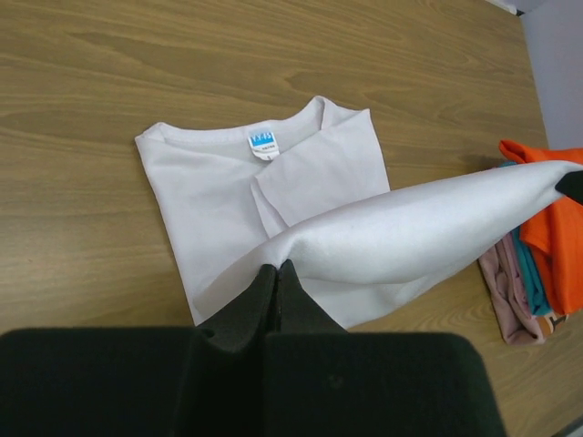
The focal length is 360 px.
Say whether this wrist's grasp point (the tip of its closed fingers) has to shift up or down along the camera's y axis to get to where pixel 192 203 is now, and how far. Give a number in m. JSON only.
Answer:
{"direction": "up", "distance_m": 0.035}

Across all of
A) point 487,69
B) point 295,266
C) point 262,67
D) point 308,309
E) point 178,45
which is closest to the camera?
point 308,309

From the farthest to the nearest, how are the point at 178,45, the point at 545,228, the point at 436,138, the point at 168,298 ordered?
1. the point at 436,138
2. the point at 545,228
3. the point at 178,45
4. the point at 168,298

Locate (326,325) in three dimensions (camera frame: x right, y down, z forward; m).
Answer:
(0.007, 0.023, 0.081)

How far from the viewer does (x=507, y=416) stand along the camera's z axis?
455mm

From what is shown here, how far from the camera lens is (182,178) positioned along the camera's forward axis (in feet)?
0.964

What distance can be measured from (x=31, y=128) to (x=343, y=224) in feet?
0.771

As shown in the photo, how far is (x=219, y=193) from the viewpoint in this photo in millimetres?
307

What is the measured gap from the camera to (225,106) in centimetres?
32.7

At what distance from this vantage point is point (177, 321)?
274 millimetres

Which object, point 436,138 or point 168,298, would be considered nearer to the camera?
point 168,298

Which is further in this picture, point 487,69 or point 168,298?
point 487,69

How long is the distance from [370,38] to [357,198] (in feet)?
0.709

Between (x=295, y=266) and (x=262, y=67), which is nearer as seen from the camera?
(x=295, y=266)

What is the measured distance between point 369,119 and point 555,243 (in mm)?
267

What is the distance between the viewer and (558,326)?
1.650ft

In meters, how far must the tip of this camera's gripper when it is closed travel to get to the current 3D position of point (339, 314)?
0.077

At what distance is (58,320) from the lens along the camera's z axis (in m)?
0.236

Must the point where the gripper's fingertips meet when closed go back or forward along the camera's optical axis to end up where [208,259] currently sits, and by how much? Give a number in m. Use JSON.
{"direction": "forward", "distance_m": 0.144}

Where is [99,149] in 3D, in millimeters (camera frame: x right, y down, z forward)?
(-147, -55, 267)

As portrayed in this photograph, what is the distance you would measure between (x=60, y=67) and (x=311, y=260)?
0.251 meters

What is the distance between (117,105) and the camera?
279 mm

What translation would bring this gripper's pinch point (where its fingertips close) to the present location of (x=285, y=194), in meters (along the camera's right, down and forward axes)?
(-0.002, -0.046, 0.190)

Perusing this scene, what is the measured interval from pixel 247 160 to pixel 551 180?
0.232 m

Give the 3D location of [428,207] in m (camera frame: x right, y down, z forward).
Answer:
(0.067, -0.008, 0.178)

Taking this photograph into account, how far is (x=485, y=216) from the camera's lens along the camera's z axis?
0.636 feet

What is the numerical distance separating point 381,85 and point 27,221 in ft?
1.281
